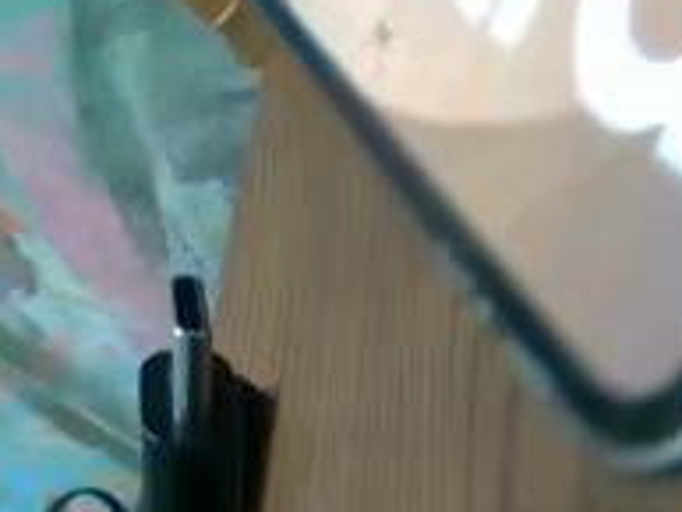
When you look at this photo, can you tell me which of the two, the spot at (224,8) or the spot at (323,478), is positioned farther away from the camera that took it?
a. the spot at (224,8) b. the spot at (323,478)
Answer: a
What depth would a depth sensor at the camera report for the spot at (5,407)?
a. 70.4 in b. 47.1 in
Answer: b
what is distance of the spot at (30,37) to the camera
a. 34.4 in b. 24.1 in
Answer: a
what's the real distance the spot at (157,8) to the spot at (224,8)
a. 2.2 in b. 3.7 in c. 1.3 in d. 6.0 in
Answer: a
Distance of the spot at (326,227) from the lens?
a. 44.0 in b. 24.1 in
Answer: b
Depth of the spot at (33,72) from the viewer?
a. 12.7 in b. 7.6 in c. 35.2 in d. 21.2 in
Answer: c
